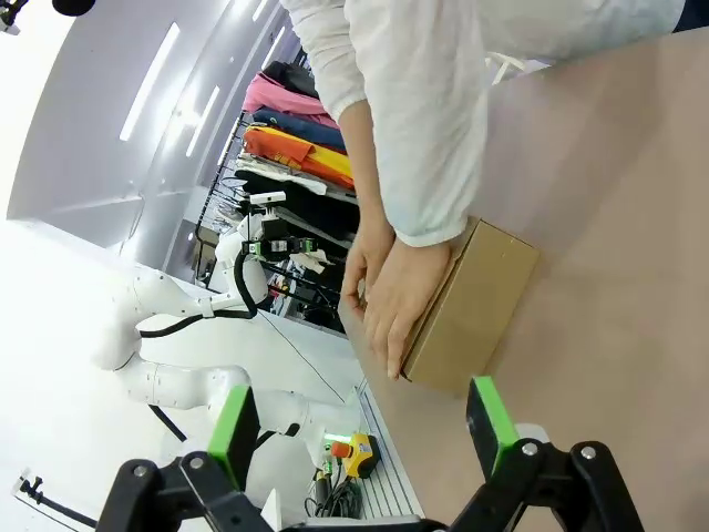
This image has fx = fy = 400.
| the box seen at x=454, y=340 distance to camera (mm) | 405 |
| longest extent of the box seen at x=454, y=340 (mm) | 178 |
